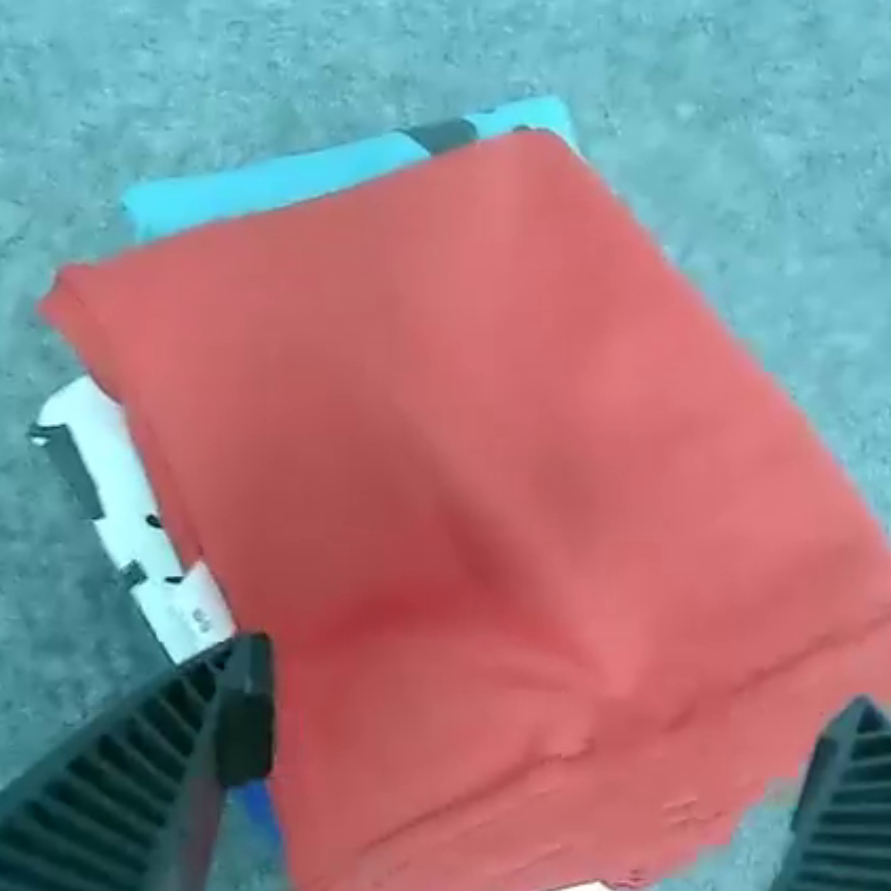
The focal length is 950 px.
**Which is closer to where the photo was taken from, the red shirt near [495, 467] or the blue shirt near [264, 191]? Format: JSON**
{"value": "red shirt"}

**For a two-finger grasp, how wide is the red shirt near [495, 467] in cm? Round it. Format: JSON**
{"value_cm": 13}

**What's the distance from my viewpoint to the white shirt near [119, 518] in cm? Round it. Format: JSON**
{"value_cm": 21}

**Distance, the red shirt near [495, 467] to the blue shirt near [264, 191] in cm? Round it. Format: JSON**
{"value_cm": 11}

